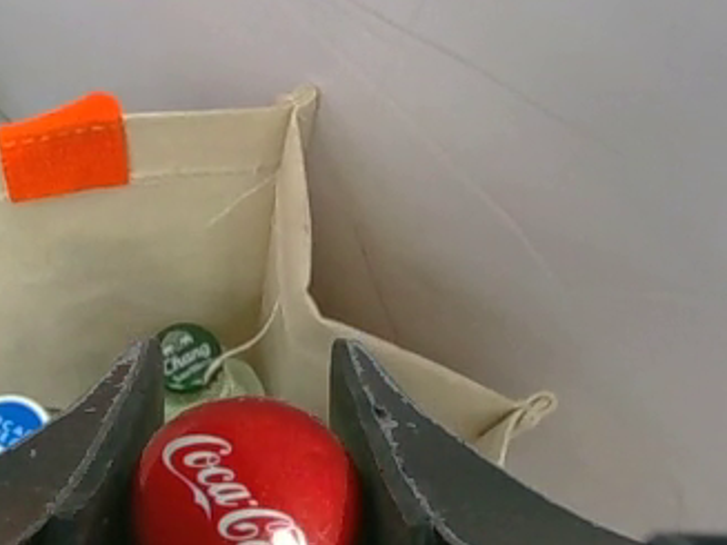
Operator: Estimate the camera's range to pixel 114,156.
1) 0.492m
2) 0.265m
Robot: 2
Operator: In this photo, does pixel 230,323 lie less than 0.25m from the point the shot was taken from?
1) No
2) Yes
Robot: 1
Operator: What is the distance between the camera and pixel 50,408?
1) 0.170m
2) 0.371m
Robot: 2
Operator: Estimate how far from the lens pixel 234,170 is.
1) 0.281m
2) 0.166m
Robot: 1
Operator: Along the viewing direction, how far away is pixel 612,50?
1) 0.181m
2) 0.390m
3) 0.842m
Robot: 1
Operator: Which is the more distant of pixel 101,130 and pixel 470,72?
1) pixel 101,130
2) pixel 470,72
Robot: 1
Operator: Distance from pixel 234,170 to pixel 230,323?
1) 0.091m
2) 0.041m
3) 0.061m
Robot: 1
